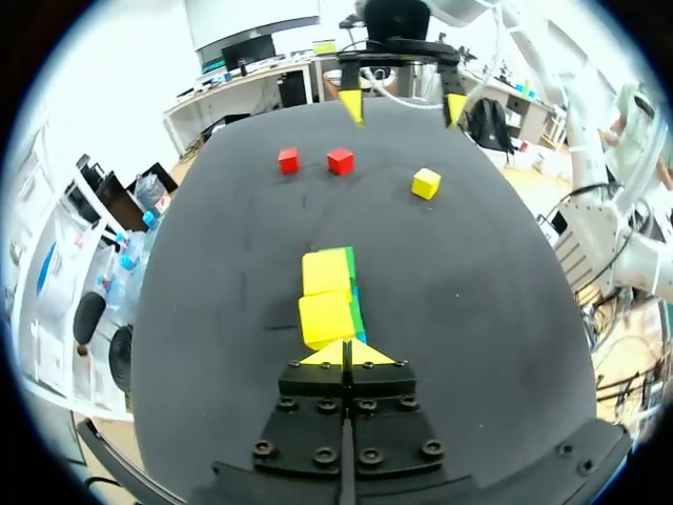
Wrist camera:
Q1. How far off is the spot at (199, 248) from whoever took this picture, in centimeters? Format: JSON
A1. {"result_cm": 28.2}

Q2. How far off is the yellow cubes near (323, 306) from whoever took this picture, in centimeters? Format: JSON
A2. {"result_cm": 13.7}

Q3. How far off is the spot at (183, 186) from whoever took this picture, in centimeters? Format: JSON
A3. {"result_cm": 38.1}

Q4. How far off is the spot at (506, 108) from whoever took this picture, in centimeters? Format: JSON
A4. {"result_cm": 134.2}

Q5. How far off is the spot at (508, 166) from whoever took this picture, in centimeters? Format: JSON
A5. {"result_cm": 152.3}

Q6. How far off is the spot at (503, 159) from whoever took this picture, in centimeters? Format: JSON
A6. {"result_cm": 142.4}

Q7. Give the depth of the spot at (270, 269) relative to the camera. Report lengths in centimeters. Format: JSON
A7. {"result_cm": 25.7}

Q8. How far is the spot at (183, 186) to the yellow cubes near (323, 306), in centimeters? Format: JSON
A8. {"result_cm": 46.9}

